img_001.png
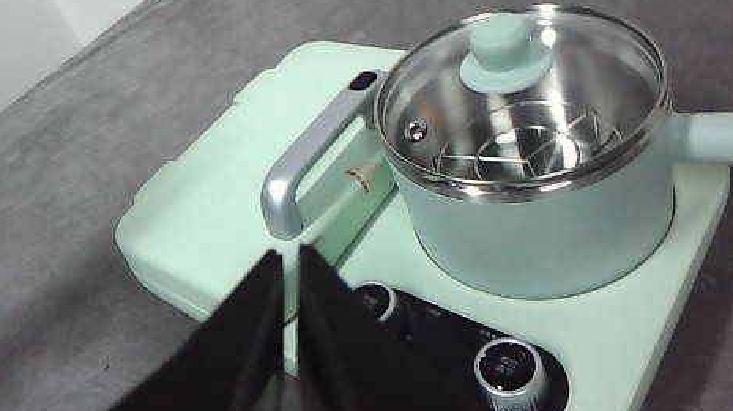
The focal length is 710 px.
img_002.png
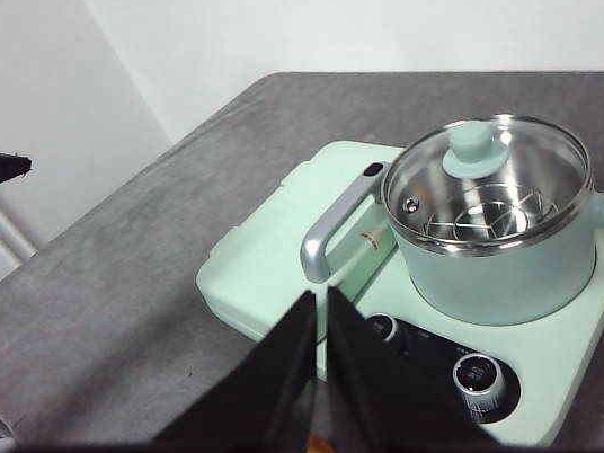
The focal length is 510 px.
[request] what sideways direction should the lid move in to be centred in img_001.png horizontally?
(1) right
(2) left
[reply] 2
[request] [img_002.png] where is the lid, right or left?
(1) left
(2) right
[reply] 2
